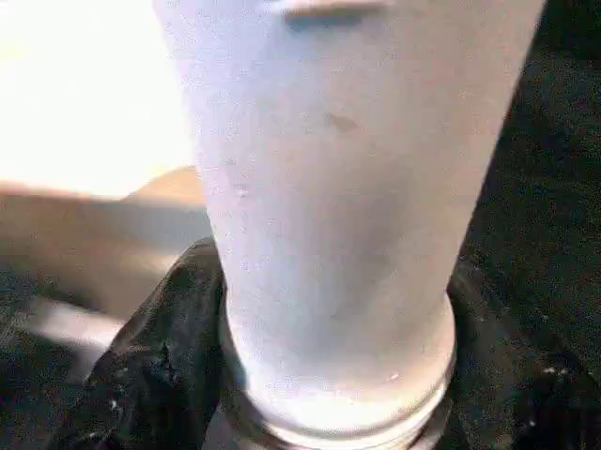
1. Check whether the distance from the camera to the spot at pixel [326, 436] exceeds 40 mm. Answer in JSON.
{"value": true}
